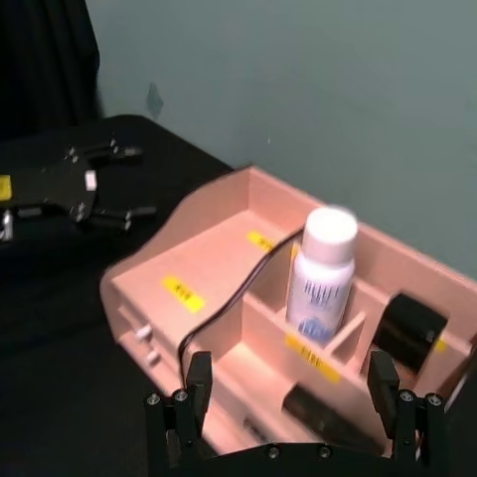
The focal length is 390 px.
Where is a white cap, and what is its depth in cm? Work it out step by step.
Location: (331, 226)
Endpoints: (304, 230), (354, 239)
Apparent span = √((354 - 304)² + (239 - 230)²) = 51 px
Real span ≈ 3.2 cm
Distance from the camera = focal length · real span / apparent span = 390 · 3.2 / 51 = 24.5 cm
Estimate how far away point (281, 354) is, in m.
0.310
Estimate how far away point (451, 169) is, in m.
0.433
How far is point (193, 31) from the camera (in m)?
0.643
